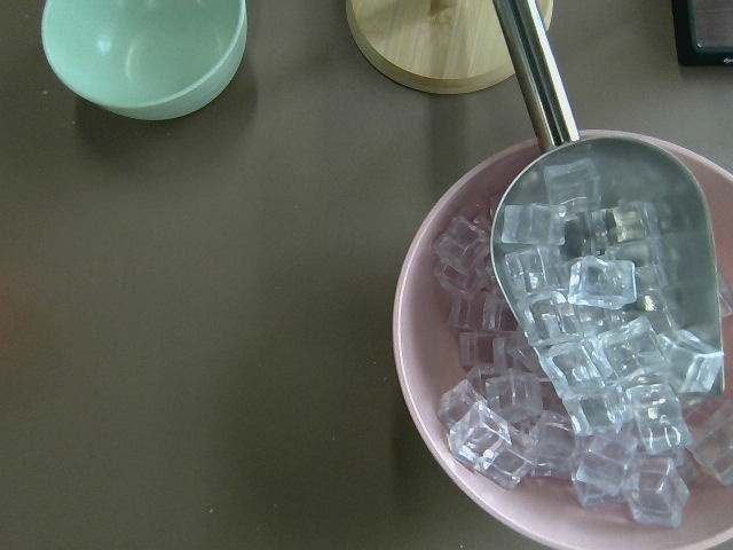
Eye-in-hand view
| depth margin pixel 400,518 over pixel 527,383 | 43 millimeters |
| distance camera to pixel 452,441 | 265 millimeters |
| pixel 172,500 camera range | 329 millimeters |
